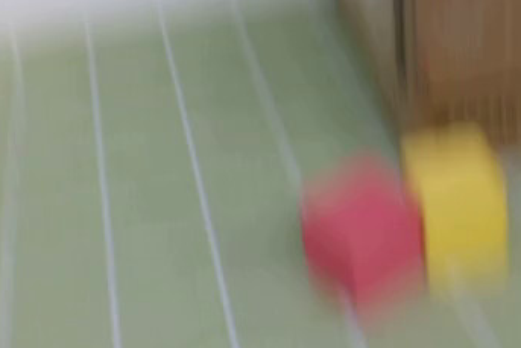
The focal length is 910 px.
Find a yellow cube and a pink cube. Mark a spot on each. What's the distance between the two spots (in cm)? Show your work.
Yellow cube: pixel (451, 166), depth ~ 40.4 cm
Pink cube: pixel (360, 216), depth ~ 38.3 cm
Gap in the image plane ~ 4.7 cm
Depth gap = 40.4 - 38.3 = 2.1 cm
Total distance = sqrt(gap in the image plane**2 + depth gap**2) = sqrt(4.7**2 + 2.1**2) = 5.1 cm
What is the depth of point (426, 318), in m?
0.39
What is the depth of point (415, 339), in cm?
37.8
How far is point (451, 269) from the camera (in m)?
0.41
